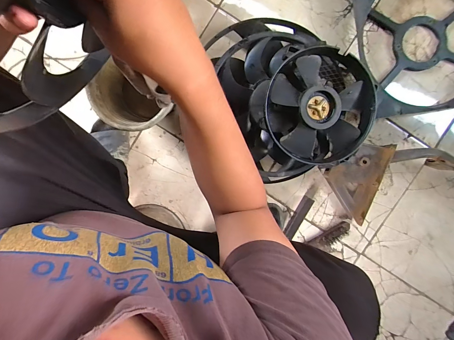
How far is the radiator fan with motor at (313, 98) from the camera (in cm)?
70.6
